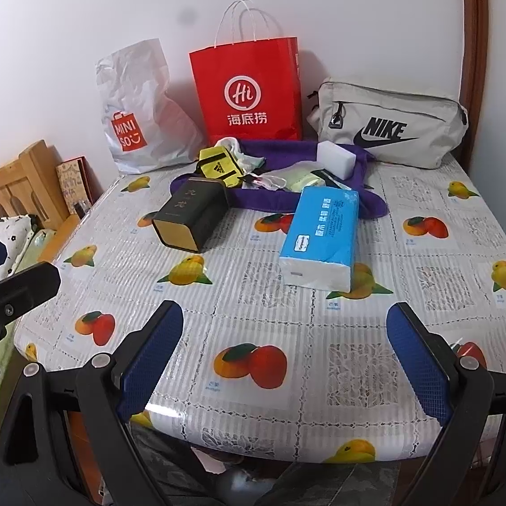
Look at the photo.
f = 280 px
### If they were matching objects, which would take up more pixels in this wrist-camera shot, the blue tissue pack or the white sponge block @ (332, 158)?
the blue tissue pack

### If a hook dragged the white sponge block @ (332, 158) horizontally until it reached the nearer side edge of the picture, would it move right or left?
right

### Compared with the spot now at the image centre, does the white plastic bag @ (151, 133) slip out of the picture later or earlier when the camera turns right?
earlier

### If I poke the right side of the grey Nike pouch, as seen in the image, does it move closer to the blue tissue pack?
yes

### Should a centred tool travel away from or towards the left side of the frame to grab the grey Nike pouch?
away from

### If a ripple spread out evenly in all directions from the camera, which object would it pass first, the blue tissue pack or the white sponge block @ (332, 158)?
the blue tissue pack

